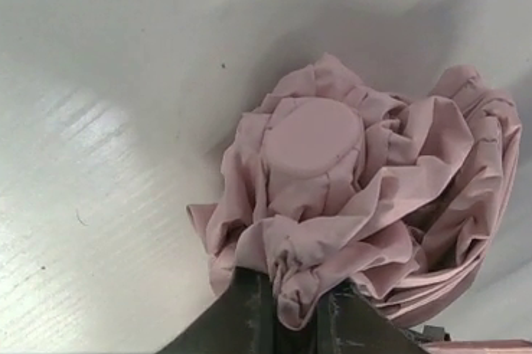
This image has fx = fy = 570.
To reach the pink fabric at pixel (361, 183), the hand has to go right.
